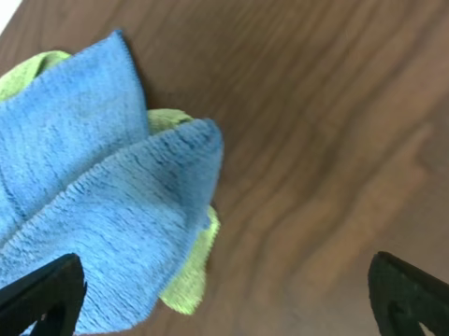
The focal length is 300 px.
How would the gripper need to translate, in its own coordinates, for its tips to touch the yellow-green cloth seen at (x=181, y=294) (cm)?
2.2 centimeters left, 6.0 centimeters down, 4.8 centimeters forward
